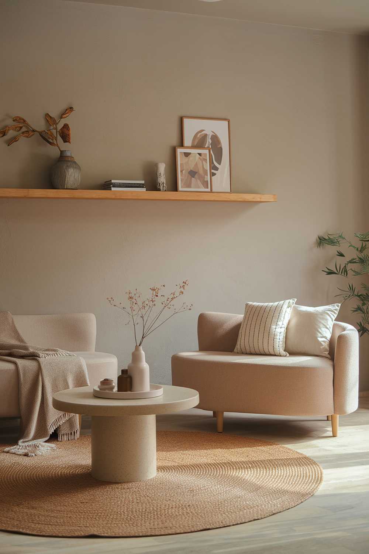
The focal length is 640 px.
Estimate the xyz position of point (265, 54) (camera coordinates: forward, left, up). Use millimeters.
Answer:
(5191, -658, 1795)

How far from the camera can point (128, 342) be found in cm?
483

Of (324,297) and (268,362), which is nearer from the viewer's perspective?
(268,362)

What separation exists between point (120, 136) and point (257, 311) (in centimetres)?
167

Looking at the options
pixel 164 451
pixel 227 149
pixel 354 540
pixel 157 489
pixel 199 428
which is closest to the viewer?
pixel 354 540

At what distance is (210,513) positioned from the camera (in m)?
2.59

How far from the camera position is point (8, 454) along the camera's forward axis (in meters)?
3.55

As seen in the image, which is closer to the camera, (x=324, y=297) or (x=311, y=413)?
(x=311, y=413)

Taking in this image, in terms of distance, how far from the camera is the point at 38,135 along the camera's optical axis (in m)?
4.61

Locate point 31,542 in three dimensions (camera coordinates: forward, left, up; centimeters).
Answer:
(234, 56, -97)

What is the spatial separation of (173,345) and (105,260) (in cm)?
83

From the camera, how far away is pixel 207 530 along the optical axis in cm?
243

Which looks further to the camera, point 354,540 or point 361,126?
point 361,126

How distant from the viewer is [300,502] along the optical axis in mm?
2715

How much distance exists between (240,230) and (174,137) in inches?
35.3

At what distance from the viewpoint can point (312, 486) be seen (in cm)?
293

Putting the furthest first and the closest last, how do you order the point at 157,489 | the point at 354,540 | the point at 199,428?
the point at 199,428 → the point at 157,489 → the point at 354,540

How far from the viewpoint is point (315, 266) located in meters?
5.34

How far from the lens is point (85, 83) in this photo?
4.72 meters

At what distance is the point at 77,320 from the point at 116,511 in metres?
2.08

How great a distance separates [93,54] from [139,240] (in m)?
1.41

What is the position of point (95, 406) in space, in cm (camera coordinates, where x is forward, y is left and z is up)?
(281, 39, -57)

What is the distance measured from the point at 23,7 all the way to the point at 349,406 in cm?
352
